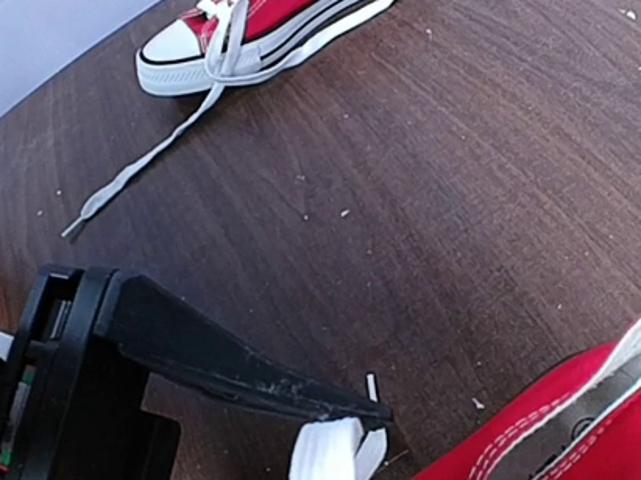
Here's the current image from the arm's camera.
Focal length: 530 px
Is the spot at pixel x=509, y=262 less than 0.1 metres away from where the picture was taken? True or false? false
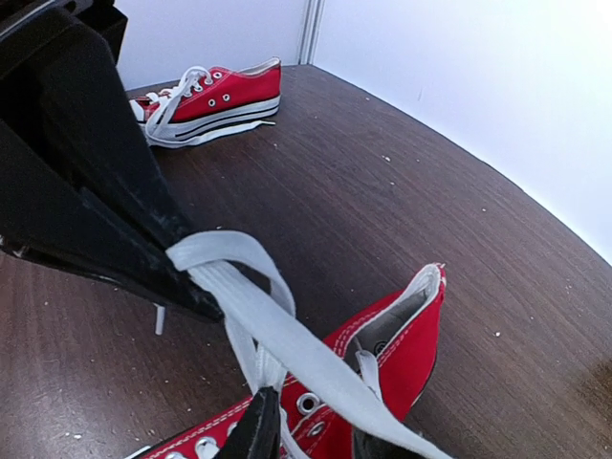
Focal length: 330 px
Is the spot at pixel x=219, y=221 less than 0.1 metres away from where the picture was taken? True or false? false
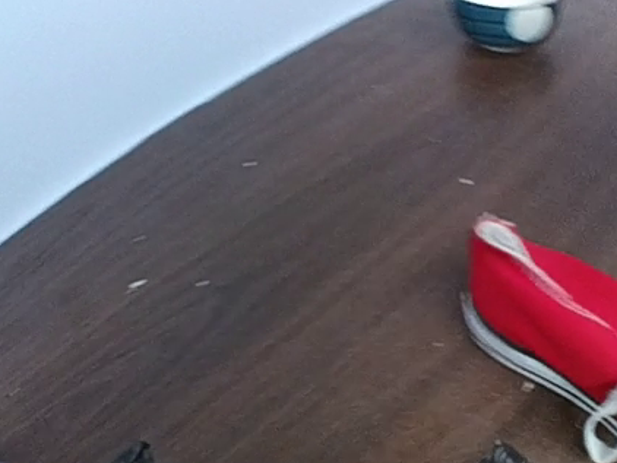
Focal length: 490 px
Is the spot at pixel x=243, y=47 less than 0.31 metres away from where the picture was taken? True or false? false
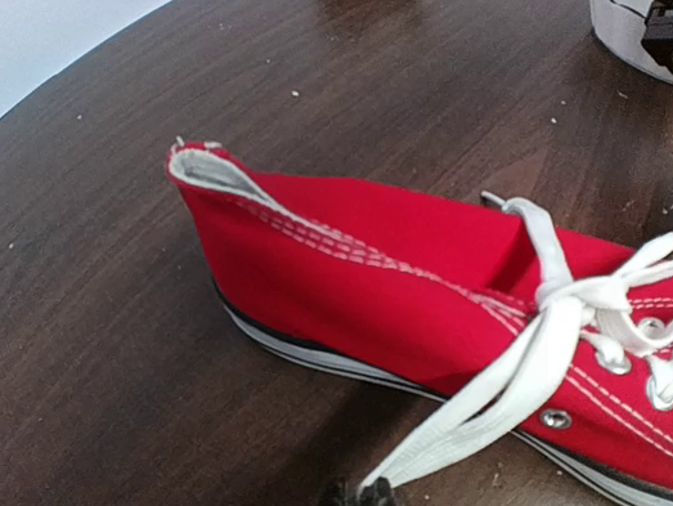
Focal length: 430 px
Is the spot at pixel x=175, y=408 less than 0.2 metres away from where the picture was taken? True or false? true
